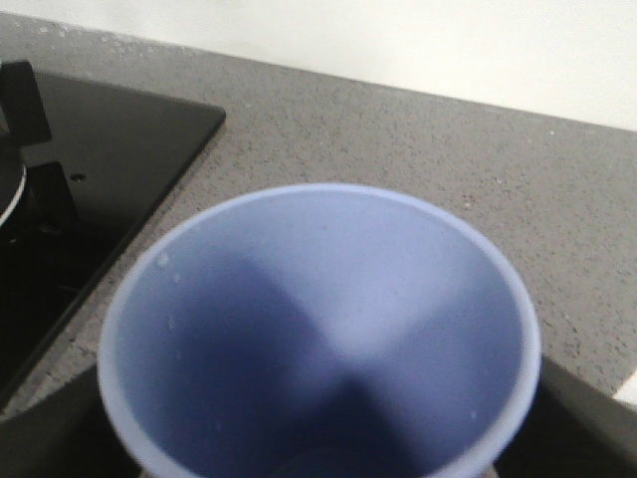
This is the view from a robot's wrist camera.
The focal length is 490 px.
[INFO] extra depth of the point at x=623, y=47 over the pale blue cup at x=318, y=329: 24 cm
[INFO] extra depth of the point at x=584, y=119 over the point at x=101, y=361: 33 cm
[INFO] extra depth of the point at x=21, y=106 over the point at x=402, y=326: 15 cm
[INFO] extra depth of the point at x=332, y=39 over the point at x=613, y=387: 20 cm
